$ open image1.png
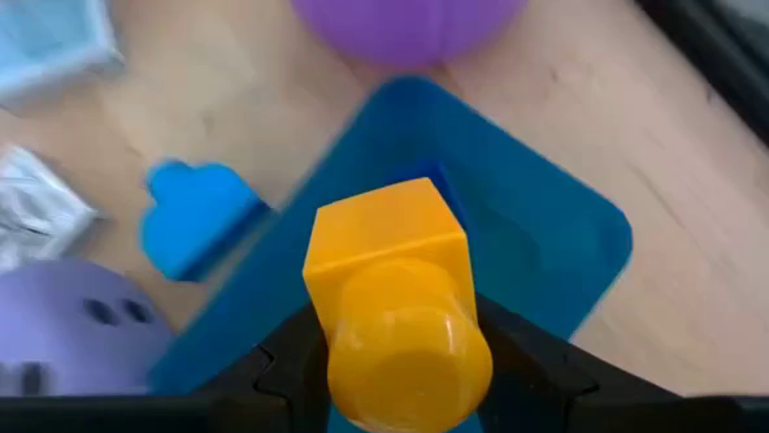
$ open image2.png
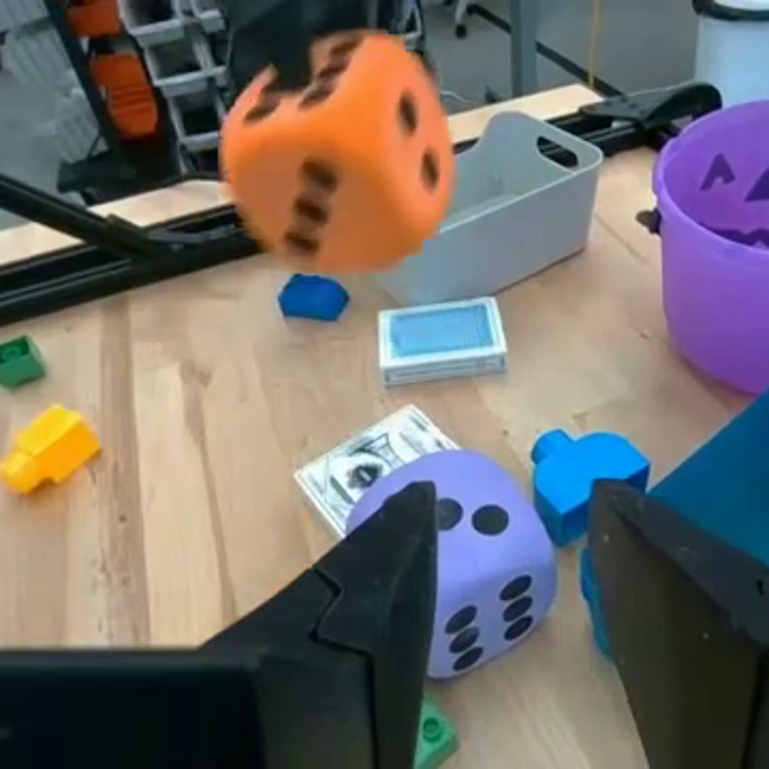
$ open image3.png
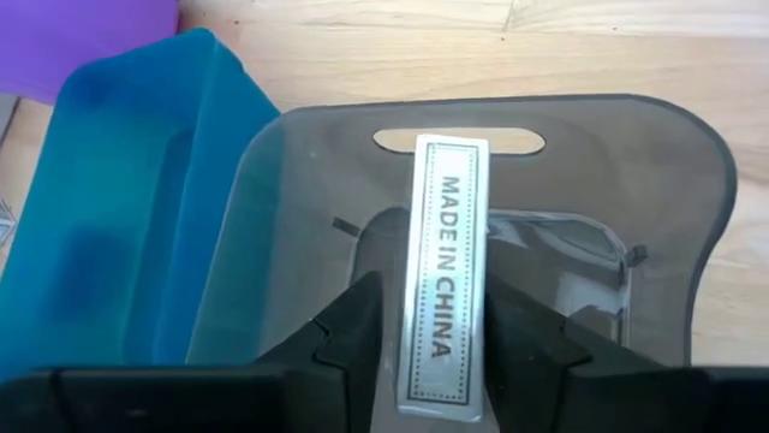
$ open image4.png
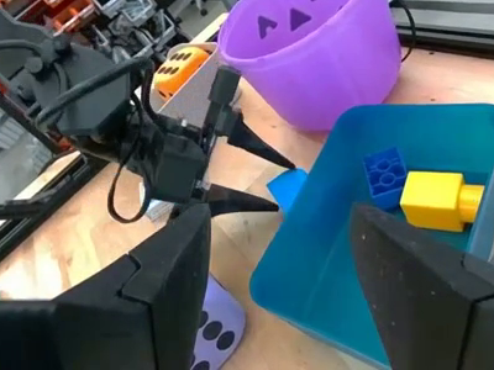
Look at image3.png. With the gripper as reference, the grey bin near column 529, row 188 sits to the right.
